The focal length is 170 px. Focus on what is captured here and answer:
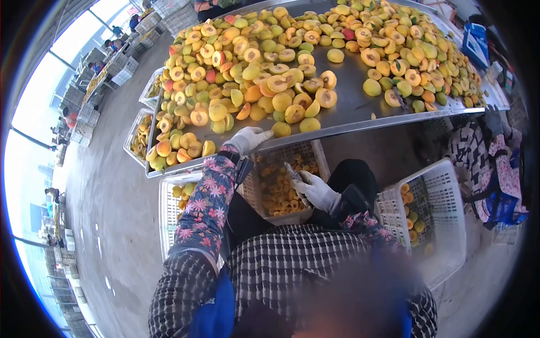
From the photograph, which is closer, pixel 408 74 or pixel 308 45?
pixel 408 74

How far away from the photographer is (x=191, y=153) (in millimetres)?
568

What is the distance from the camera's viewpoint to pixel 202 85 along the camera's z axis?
65.0cm

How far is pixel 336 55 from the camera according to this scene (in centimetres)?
52.0

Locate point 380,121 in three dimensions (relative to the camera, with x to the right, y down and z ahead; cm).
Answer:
(31.3, -12.7, 40.4)

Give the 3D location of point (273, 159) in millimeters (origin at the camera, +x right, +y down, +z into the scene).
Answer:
(21, -34, 930)

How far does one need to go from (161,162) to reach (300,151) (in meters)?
0.666

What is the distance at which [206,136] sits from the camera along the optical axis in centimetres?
61.7

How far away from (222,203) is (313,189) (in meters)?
0.207

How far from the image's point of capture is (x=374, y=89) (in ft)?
1.508

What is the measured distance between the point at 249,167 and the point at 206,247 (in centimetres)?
24.1

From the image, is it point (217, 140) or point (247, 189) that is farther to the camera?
point (247, 189)

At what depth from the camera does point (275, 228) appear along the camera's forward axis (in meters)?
0.489

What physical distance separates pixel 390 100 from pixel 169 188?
1.073 m

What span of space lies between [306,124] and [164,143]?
49.8cm

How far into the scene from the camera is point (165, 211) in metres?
0.760

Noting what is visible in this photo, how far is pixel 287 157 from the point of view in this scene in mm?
916

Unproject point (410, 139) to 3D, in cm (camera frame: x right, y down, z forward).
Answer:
(84.9, -15.9, 77.3)

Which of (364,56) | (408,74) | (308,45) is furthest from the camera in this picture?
(308,45)

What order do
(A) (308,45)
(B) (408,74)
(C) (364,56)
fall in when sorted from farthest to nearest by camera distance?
(A) (308,45), (C) (364,56), (B) (408,74)

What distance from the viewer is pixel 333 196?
382 millimetres

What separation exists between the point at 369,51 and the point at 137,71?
316.9 centimetres
